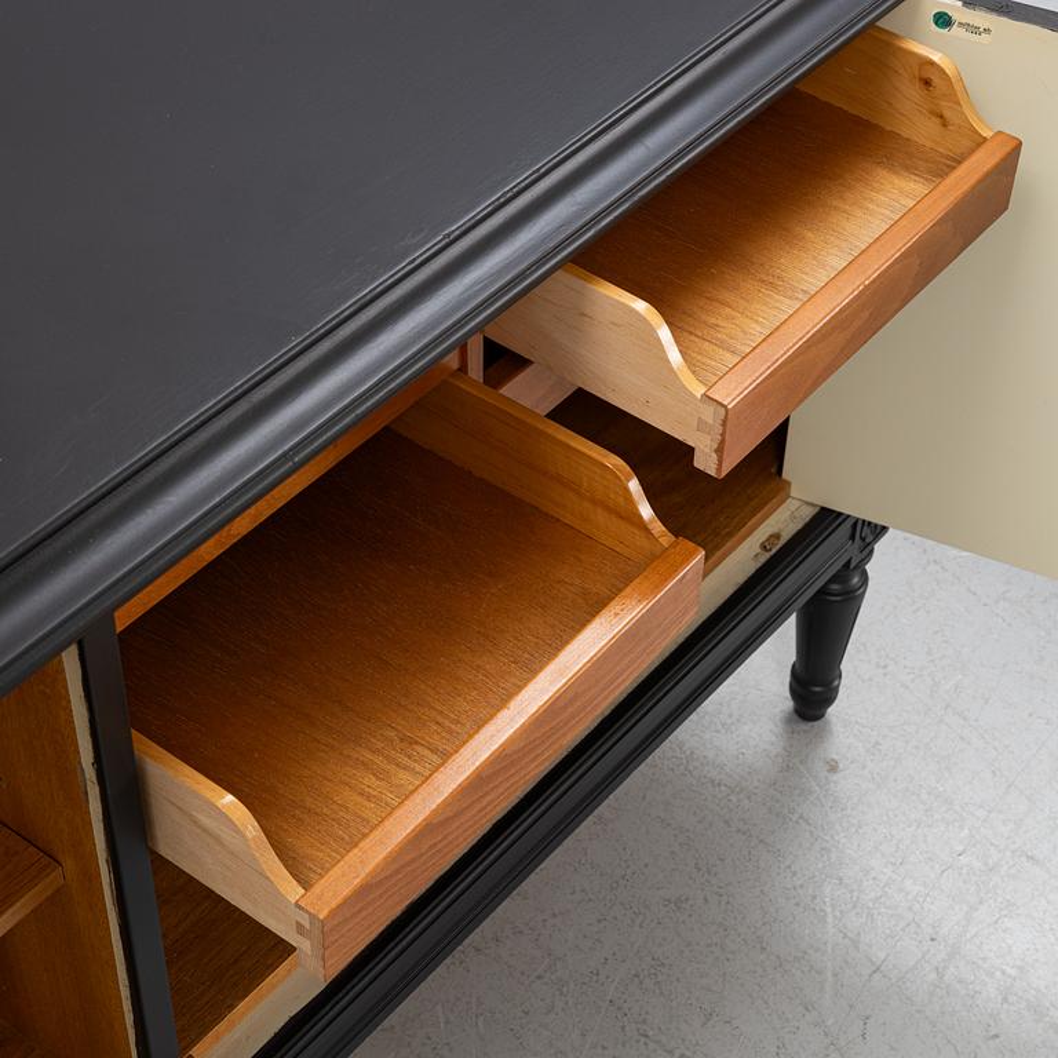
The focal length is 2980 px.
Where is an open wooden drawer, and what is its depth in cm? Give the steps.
Location: (394, 661)
Opposite edges: (179, 864), (617, 459)
Size in pixels = sqrt((617 - 179)^2 + (864 - 459)^2) = 597 px
Real size: about 38.1 cm
Depth = focal length * real size / size in pixels = 2980 * 38.1 / 597 = 190.2 cm
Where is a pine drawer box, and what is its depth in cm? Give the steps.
Location: (776, 252)
Opposite edges: (577, 385), (970, 108)
Size in pixels = sqrt((970 - 577)^2 + (385 - 108)^2) = 481 px
Real size: about 33.0 cm
Depth = focal length * real size / size in pixels = 2980 * 33.0 / 481 = 204.4 cm
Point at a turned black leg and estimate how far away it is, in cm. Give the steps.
Location: (825, 639)
Opposite edges: (801, 718), (868, 548)
Size in pixels = sqrt((868 - 801)^2 + (718 - 548)^2) = 183 px
Real size: about 16.4 cm
Depth = focal length * real size / size in pixels = 2980 * 16.4 / 183 = 267.1 cm
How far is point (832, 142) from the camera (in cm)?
215.3
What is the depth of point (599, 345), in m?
1.885
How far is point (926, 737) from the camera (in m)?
2.782
